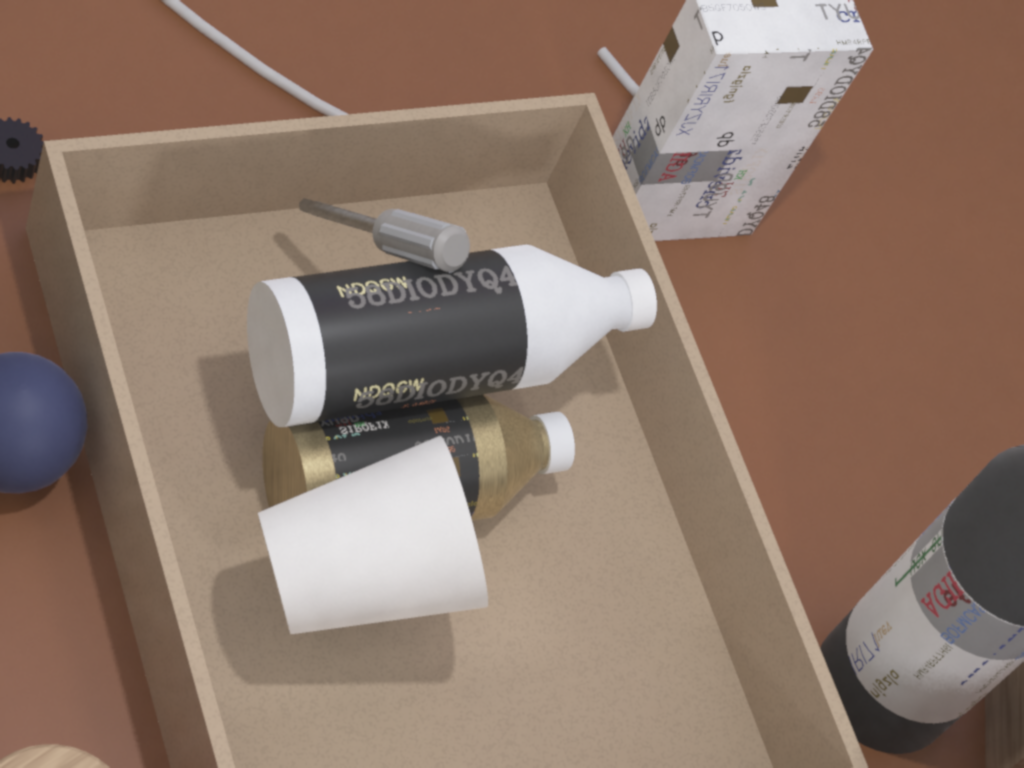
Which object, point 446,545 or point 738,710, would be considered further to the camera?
point 738,710

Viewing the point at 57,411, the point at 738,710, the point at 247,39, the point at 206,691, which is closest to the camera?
the point at 206,691

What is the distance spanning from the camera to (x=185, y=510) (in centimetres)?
114.8

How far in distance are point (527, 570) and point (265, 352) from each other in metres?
0.180

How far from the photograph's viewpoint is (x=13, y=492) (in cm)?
110.5

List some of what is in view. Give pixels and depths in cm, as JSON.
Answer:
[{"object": "bottle", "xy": [430, 331], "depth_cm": 110.3}, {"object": "screwdriver", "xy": [403, 234], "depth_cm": 112.4}]

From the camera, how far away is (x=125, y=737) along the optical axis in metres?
1.082

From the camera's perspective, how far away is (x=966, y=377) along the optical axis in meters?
1.341

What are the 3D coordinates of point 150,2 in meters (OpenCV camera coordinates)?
(-0.201, -0.212, 1.309)

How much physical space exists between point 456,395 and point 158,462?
0.501ft

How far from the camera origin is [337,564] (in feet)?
3.456

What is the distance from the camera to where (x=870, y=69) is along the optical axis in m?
1.446

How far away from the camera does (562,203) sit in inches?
51.41

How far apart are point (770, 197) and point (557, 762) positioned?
36.0cm

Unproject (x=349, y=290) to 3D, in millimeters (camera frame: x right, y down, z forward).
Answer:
(-76, -44, 1099)

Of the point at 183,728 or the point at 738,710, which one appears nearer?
the point at 183,728

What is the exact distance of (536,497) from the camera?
1211 millimetres

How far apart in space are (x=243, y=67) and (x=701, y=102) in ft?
0.867
